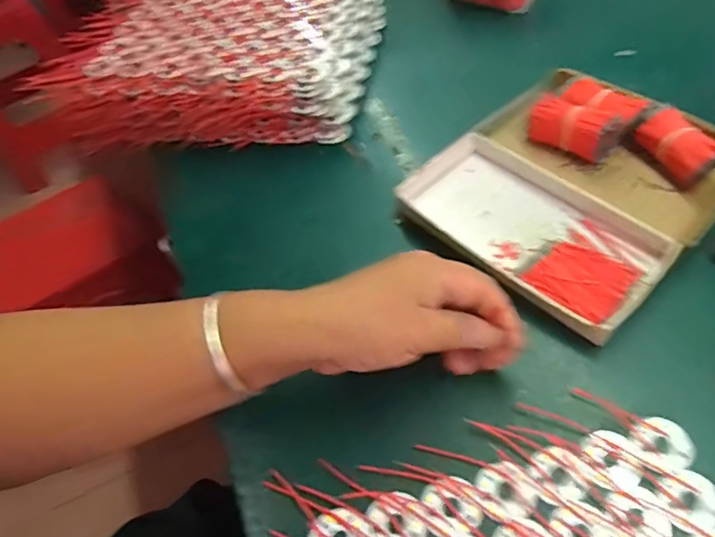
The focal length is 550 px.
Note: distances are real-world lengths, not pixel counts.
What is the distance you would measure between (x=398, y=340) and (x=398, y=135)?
0.249 meters

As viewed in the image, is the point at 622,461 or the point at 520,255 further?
the point at 520,255

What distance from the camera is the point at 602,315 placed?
12.82 inches

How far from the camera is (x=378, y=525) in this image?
300 millimetres

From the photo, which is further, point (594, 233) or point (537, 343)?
point (594, 233)

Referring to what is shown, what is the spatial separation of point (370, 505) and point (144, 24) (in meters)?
0.495

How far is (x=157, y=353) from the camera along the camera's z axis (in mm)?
308

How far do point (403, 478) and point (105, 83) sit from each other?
0.419 meters

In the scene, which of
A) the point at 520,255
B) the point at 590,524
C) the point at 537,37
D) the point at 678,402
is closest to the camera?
the point at 590,524

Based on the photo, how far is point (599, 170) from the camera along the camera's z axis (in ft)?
1.339

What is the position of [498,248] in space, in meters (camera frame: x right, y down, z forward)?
(0.104, -0.014, 0.389)

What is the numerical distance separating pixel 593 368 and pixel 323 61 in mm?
338

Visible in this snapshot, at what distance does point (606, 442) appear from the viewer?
29.7cm

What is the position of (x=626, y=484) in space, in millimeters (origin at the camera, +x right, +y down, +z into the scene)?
(147, 118, 282)

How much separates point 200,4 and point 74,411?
431mm

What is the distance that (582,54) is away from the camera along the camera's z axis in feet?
1.859

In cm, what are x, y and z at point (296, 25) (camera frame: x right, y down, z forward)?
(-5.4, -22.8, 52.2)

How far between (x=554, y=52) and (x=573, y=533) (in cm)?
49.8

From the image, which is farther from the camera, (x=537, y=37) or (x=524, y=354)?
(x=537, y=37)

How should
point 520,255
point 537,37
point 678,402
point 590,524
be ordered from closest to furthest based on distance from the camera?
point 590,524
point 678,402
point 520,255
point 537,37

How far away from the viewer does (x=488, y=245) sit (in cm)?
39.3

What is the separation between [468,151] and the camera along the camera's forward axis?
44.2 cm

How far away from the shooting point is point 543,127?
0.417 m
